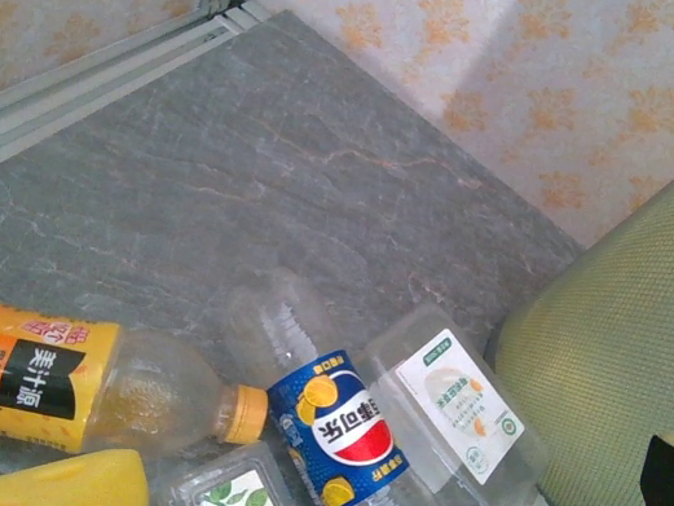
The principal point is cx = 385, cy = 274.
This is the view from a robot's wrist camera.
- Compute the offset of the orange label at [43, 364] from the fingertips (where they meet when closed) in the camera frame, x forward, y left, z up, in mm.
= (123, 148, -4)
- xyz of the blue-labelled bottle relative to the camera, in mm, axes x forward, y left, z up.
= (285, 57, -39)
